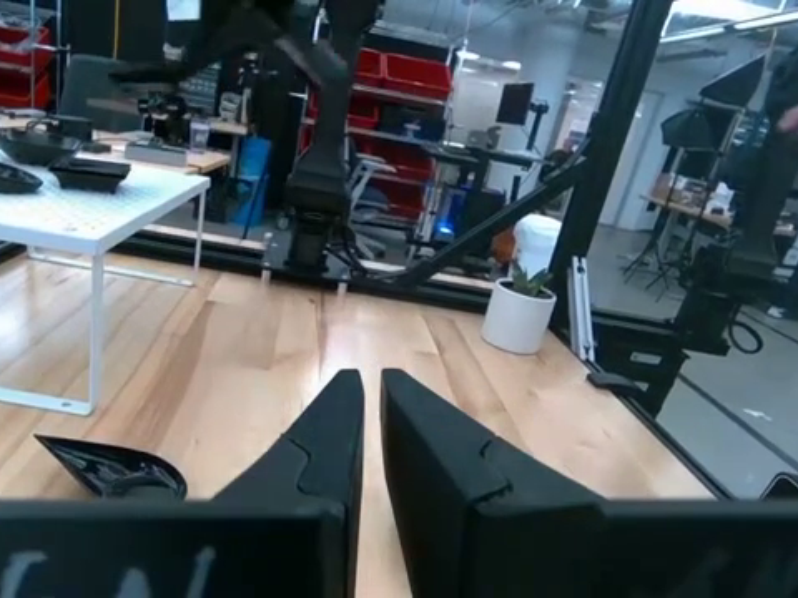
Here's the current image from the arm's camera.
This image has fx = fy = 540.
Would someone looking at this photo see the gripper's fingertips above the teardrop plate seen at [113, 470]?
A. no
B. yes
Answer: B
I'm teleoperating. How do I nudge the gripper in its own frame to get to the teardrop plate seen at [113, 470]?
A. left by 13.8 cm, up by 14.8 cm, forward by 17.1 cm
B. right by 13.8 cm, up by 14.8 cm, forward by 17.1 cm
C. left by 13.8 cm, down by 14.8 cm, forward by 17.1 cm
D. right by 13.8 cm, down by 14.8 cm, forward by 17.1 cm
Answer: C
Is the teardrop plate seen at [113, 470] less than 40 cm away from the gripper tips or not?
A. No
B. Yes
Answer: B
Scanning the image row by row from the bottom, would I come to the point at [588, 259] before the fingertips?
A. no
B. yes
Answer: A
